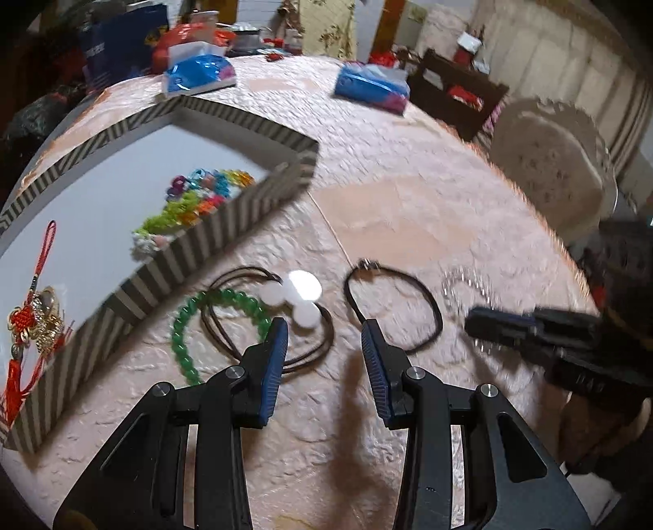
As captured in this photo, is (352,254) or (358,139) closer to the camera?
(352,254)

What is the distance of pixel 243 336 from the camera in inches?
5.03

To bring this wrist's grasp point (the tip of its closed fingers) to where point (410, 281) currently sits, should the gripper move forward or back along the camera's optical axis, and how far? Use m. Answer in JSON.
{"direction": "forward", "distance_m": 0.037}

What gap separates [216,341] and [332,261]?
0.09 meters

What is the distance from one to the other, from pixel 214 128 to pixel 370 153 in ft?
0.59

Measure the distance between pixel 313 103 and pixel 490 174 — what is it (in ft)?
1.01

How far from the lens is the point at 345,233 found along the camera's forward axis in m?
0.18

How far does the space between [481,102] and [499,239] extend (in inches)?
29.41

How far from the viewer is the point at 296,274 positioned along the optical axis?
15.5 centimetres

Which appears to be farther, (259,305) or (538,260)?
(538,260)

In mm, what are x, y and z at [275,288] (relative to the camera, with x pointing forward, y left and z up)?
(146, 28, -12)

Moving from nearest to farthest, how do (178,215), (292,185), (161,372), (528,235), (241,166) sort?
(161,372)
(178,215)
(292,185)
(241,166)
(528,235)

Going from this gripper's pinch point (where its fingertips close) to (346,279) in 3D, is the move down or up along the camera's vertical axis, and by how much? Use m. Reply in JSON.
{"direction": "up", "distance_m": 0.027}

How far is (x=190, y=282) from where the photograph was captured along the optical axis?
13.8 cm

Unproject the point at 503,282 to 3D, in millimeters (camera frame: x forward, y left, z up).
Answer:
(187, -165, -14)

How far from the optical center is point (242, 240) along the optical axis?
0.16 metres

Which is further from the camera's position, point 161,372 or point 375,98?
point 375,98

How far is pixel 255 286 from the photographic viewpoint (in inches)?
5.76

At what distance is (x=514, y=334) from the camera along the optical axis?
0.12m

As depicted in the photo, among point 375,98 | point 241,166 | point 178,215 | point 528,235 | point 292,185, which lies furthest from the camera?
point 375,98

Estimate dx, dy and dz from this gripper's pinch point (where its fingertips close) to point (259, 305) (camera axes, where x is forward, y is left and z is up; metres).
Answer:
(0.009, 0.036, 0.013)

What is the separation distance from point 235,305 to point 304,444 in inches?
3.35

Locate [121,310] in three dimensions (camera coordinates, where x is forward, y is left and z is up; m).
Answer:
(0.096, 0.102, -0.022)

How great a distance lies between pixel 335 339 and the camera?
13.6 cm

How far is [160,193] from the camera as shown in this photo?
0.570 feet

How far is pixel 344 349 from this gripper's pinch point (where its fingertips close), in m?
0.02

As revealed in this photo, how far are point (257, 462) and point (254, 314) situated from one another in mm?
82
